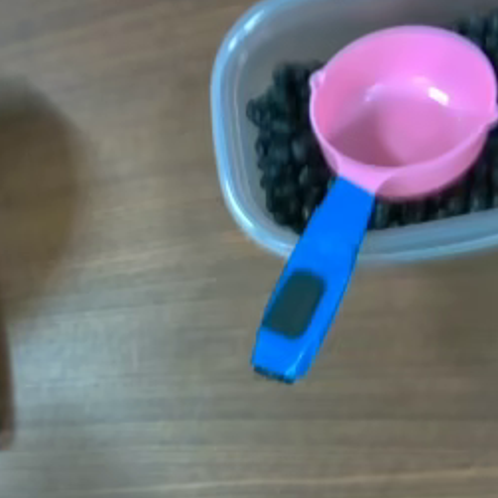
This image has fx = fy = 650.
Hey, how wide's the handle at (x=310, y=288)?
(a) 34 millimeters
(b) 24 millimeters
b

